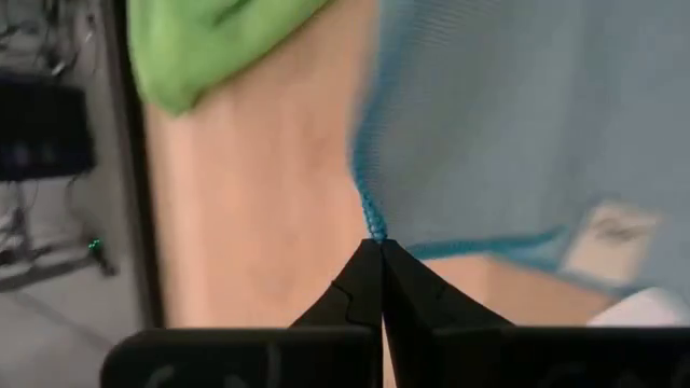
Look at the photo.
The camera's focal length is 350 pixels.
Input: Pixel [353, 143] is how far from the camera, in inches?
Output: Approximately 8.5 inches.
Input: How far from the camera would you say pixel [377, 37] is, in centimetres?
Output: Depth: 19.9 centimetres.
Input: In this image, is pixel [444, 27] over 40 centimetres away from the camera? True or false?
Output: false
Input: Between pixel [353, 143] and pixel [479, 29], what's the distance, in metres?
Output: My estimate is 0.092 metres.
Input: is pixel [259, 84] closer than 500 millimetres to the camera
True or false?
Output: true
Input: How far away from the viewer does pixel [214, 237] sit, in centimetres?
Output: It's roughly 30.1 centimetres from the lens.
